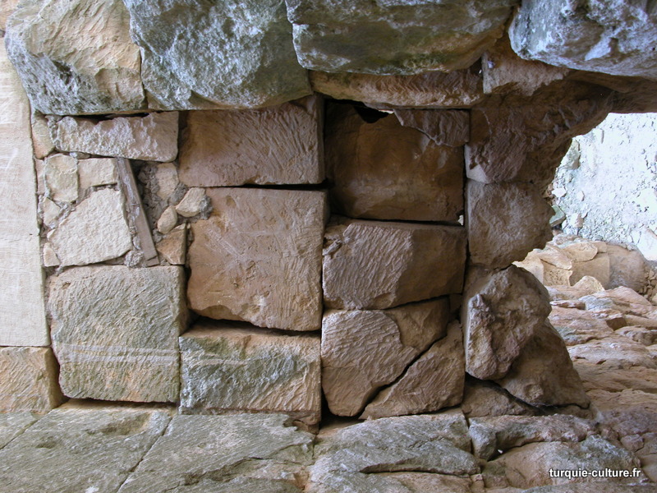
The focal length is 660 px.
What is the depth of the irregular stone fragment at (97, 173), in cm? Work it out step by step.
Edge pixels: (78, 173), (116, 173)
Physical span ≈ 13.4 cm
Apparent span = 116 - 78 = 38 px
Distance from the camera = focal length · physical span / apparent span = 660 · 13.4 / 38 = 232.7 cm
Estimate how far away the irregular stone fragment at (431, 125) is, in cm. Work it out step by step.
Edge pixels: (396, 116), (469, 117)
Physical span ≈ 30.5 cm
Apparent span = √((469 - 396)² + (117 - 116)²) = 73 px
Distance from the camera = focal length · physical span / apparent span = 660 · 30.5 / 73 = 275.8 cm
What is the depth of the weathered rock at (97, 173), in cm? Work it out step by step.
Edge pixels: (78, 173), (116, 173)
Physical span ≈ 13.4 cm
Apparent span = 116 - 78 = 38 px
Distance from the camera = focal length · physical span / apparent span = 660 · 13.4 / 38 = 232.7 cm
